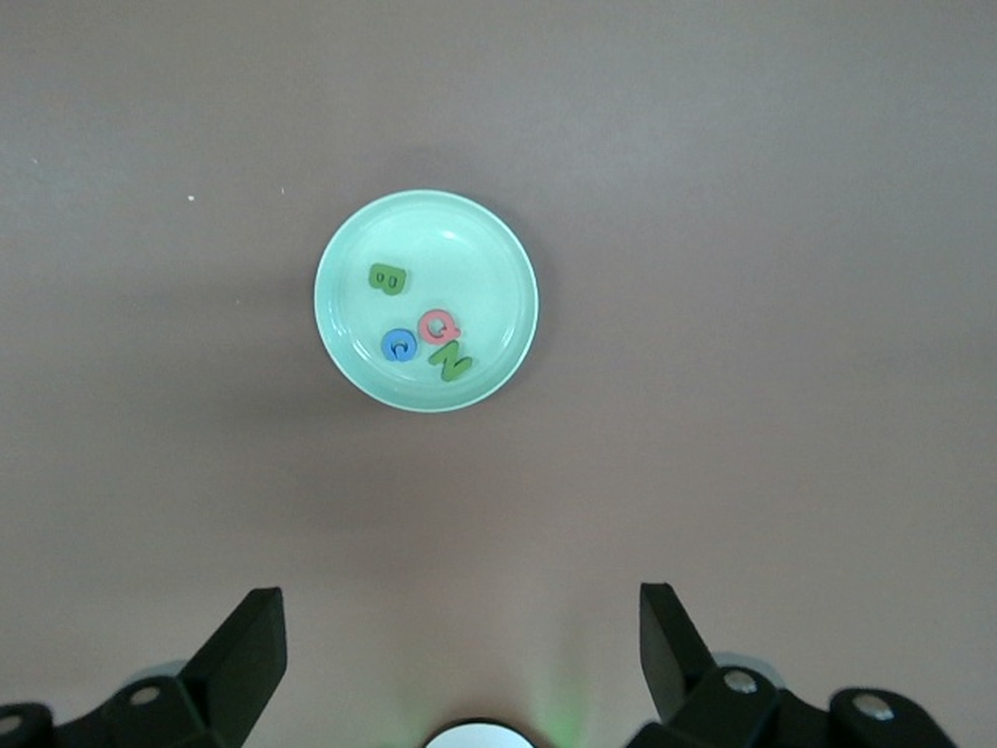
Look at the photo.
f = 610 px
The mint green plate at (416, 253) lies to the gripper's left.
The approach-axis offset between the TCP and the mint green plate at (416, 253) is 0.40m.
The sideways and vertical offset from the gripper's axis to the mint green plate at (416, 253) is 0.06m to the left and 0.13m up.
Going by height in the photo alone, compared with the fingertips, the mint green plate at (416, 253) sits higher.
